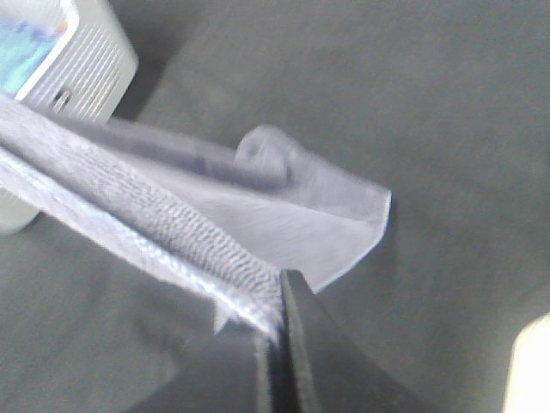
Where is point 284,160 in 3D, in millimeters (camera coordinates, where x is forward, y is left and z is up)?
(558, -13, 41)

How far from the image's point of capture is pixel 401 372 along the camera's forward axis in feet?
1.531

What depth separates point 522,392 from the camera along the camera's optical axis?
0.409m

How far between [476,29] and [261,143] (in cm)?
35.8

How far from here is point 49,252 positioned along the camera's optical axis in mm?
567

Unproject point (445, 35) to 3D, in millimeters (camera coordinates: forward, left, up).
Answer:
(631, -248, 227)

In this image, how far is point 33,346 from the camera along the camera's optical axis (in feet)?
1.706

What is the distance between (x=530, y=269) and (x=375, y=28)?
15.48 inches

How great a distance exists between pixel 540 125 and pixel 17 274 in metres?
0.698

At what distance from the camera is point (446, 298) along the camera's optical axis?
1.611 ft

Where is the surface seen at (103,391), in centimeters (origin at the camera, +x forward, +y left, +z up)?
(49.1, 19.4, -22.6)

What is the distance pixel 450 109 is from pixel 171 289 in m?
0.432

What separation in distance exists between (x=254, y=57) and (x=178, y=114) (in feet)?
0.480

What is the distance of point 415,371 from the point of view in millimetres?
465

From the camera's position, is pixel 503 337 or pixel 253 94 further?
pixel 253 94

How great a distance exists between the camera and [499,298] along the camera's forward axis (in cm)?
48.4

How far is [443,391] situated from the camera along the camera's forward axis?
455 millimetres

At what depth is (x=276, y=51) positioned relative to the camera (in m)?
0.655

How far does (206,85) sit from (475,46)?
0.391m

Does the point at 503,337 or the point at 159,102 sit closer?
the point at 503,337
